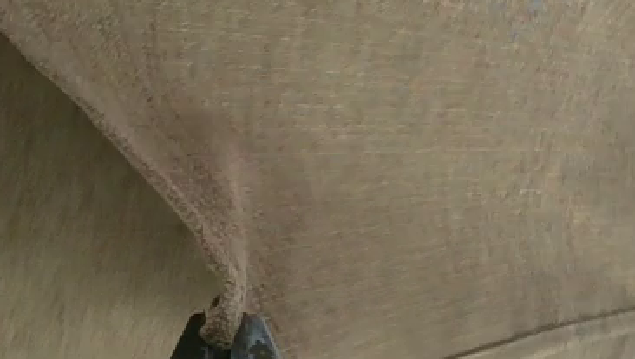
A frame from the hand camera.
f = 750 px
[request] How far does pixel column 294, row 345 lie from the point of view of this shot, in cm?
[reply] 22.3
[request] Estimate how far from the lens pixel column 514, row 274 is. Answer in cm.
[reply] 30.7
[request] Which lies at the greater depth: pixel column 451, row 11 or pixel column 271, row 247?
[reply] pixel column 451, row 11
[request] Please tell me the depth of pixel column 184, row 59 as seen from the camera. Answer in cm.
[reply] 18.7
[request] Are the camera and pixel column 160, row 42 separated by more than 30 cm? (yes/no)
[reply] No.
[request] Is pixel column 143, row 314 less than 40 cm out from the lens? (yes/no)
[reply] Yes.
